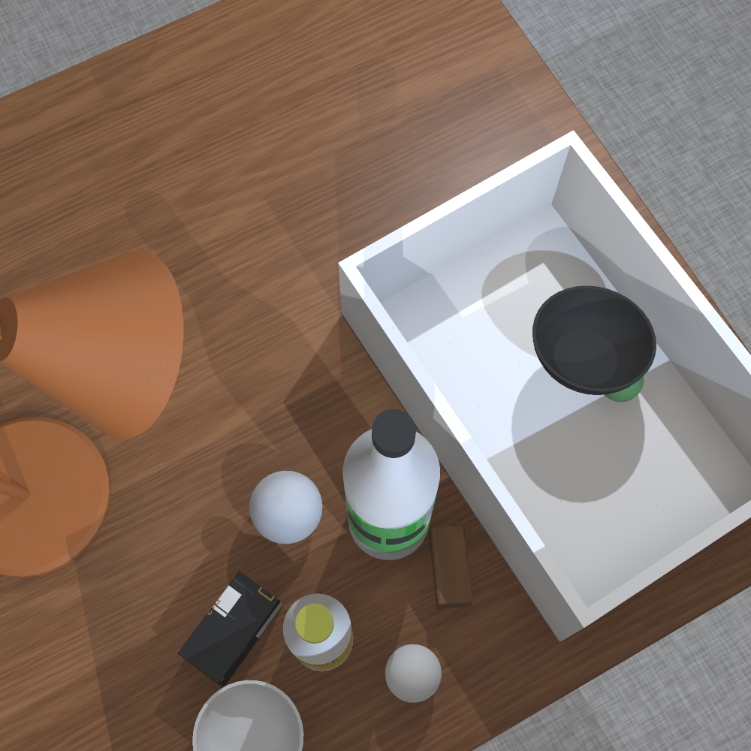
In camera coordinates, the bowl seen at [593, 339] has a depth of 102.6 centimetres.
The surface at [698, 705] has a depth from the camera of 184.8 centimetres.
Taking the bottle seen at [390, 487] as the reference, the surface at [534, 435] is farther away by 24.3 centimetres.
In the real scene, the surface at [698, 705] and the bottle seen at [390, 487] are separated by 128.7 centimetres, point to point.
Taking the ball seen at [285, 507] as the reference, the surface at [743, 329] is farther away by 113.2 centimetres.
The surface at [360, 474] appears at a camera distance of 80.4 centimetres.
The distance from the bowl seen at [593, 339] to the ball seen at [285, 507] is 33.5 centimetres.
The estimated depth of the surface at [708, 414] from the camera is 104.1 centimetres.
